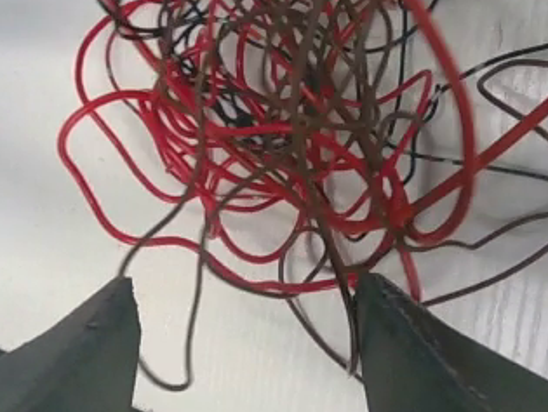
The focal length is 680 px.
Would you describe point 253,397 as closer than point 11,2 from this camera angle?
Yes

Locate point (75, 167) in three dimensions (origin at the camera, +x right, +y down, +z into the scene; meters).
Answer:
(-0.084, -0.016, 0.285)

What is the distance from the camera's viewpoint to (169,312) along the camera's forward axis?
0.27 meters

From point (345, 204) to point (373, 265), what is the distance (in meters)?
0.02

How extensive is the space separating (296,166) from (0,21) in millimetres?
164

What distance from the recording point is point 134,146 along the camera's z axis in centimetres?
27.0

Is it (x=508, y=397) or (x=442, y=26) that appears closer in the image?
(x=508, y=397)

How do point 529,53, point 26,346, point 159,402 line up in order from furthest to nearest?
point 159,402
point 529,53
point 26,346

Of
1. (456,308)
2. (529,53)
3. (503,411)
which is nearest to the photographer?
(503,411)

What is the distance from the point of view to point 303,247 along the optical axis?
9.43 inches

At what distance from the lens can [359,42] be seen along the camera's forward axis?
21.0cm

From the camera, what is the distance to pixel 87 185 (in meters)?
0.28

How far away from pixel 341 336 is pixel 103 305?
0.13 metres

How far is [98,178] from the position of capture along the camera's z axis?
0.921 feet

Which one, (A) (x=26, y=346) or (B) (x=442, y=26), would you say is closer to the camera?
(A) (x=26, y=346)

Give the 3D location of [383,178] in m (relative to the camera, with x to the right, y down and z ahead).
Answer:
(0.035, -0.009, 0.216)

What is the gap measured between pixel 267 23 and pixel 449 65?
0.06m

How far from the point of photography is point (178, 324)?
0.27 meters

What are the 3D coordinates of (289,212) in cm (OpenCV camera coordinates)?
(0.5, 0.2, 24.0)

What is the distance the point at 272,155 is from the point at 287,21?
0.140 feet

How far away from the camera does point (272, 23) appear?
0.716 feet

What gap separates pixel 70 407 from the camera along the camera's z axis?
9.2 centimetres

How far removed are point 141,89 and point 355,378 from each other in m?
0.13
